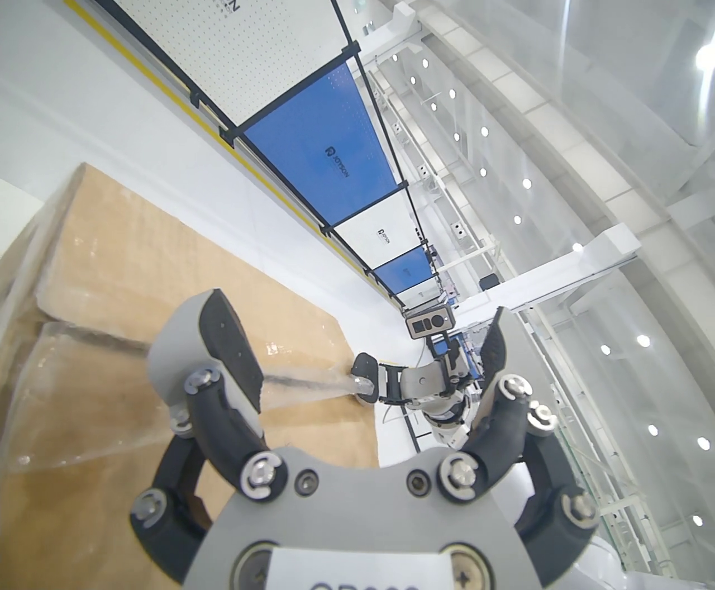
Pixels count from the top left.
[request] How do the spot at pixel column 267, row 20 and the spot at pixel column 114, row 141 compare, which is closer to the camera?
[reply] the spot at pixel column 114, row 141
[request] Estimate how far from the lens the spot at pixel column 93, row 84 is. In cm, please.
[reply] 104.1 cm, roughly.
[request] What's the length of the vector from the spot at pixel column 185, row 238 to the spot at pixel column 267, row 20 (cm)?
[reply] That's roughly 202.1 cm.
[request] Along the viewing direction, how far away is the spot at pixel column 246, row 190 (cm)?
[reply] The spot at pixel column 246, row 190 sits about 191.7 cm away.
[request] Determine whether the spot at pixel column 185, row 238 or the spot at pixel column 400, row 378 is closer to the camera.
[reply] Going with the spot at pixel column 185, row 238.
